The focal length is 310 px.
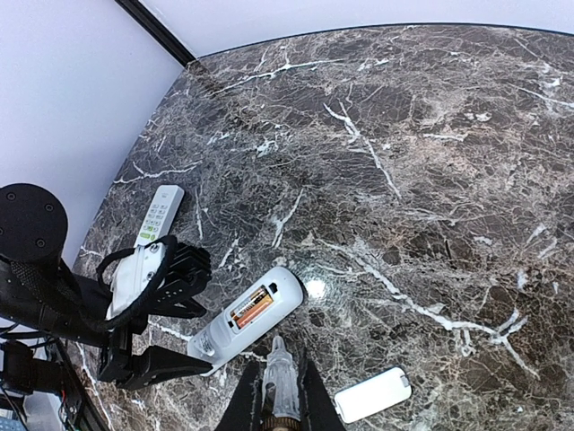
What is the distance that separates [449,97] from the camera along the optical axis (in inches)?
11.04

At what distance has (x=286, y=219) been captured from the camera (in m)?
0.324

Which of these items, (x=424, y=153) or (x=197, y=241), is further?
(x=197, y=241)

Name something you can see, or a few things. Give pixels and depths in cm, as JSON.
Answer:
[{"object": "remote", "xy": [251, 319], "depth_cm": 27.2}]

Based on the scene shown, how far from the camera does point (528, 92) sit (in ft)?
0.756

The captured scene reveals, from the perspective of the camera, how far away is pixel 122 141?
2.065 ft

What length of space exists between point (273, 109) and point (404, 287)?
0.975ft

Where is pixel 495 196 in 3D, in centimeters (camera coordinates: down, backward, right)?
(-1.7, -22.0, 18.7)

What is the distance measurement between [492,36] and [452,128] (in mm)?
171

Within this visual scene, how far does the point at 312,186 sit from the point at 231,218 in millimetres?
106

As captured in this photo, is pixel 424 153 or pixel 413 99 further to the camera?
pixel 413 99

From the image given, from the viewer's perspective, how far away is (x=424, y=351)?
0.203m

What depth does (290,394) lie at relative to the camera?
2.81 inches

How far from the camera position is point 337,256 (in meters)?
0.277

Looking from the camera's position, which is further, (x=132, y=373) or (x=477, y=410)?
(x=132, y=373)

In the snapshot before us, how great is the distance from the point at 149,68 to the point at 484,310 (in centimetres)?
78.2

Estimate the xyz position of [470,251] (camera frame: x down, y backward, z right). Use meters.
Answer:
(0.029, -0.216, 0.156)

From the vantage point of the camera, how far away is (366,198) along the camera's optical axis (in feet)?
0.938
